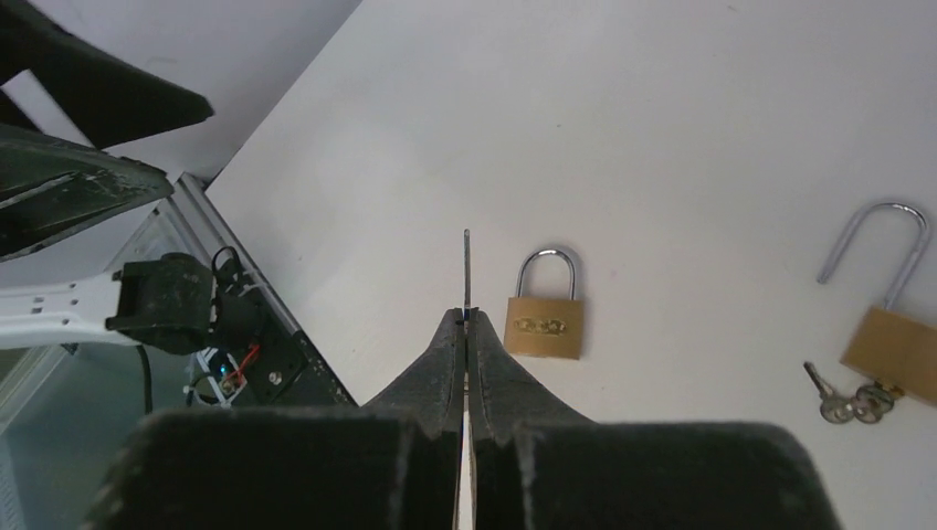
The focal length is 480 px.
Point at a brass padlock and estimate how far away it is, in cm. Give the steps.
Location: (545, 319)
Opposite edges: (542, 355), (549, 248)
Size in pixels = sqrt((549 - 542)**2 + (355 - 248)**2) = 107 px
True size ~ 10.0 cm
Depth = focal length * true size / size in pixels = 480 * 10.0 / 107 = 44.9 cm
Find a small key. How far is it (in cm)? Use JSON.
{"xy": [838, 411], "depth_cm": 32.2}
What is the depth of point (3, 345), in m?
0.431
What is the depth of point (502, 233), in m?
0.469
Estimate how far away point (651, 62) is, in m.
0.460
